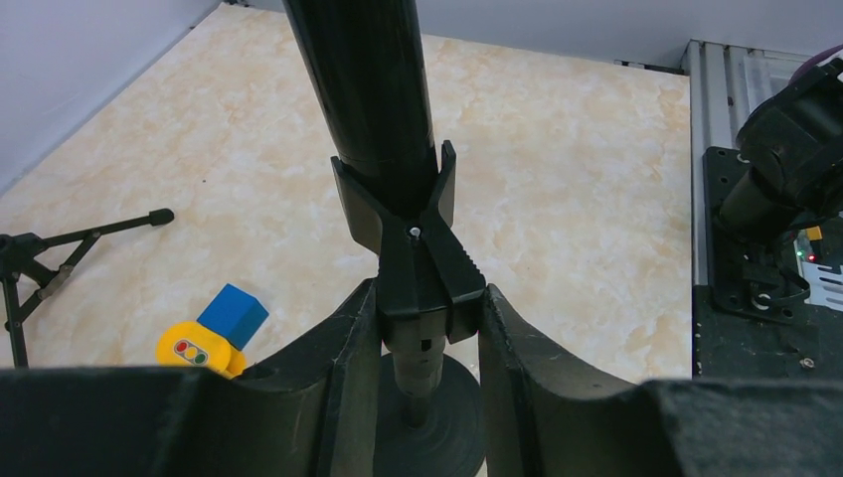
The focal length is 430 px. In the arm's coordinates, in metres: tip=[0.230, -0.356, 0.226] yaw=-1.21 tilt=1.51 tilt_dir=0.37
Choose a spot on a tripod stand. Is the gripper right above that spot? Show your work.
Tripod stand: pixel (22, 247)
Spot straight below the gripper: (428, 294)
Error right in the image ≈ -0.341 m
Error up in the image ≈ 0.127 m
Image right, in the arm's axes = (cos(yaw), sin(yaw)) = (cos(-1.21), sin(-1.21)) = (0.353, -0.936)
Image up, in the arm's axes = (-sin(yaw), cos(yaw)) = (0.936, 0.353)
Move = error right × image right + error up × image up = -0.341 × (0.353, -0.936) + 0.127 × (0.936, 0.353) = (-0.002, 0.364) m
Goal = tip + move = (0.230, -0.356) + (-0.002, 0.364) = (0.228, 0.008) m
Length of the move = √((-0.002)² + 0.364²) = 0.364 m
Lined up (within 0.02 m)? 0.364 ≥ 0.02, so no
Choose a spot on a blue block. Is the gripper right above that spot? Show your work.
Blue block: pixel (233, 317)
Spot straight below the gripper: (428, 294)
Error right in the image ≈ -0.167 m
Error up in the image ≈ 0.078 m, ignoring height (the point only appears below the landing spot because of the viewpoint)
Image right, in the arm's axes = (cos(yaw), sin(yaw)) = (cos(-1.21), sin(-1.21)) = (0.353, -0.936)
Image up, in the arm's axes = (-sin(yaw), cos(yaw)) = (0.936, 0.353)
Move = error right × image right + error up × image up = -0.167 × (0.353, -0.936) + 0.078 × (0.936, 0.353) = (0.014, 0.184) m
Goal = tip + move = (0.230, -0.356) + (0.014, 0.184) = (0.244, -0.172) m
Length of the move = √(0.014² + 0.184²) = 0.185 m
Lined up (within 0.02 m)? 0.185 ≥ 0.02, so no
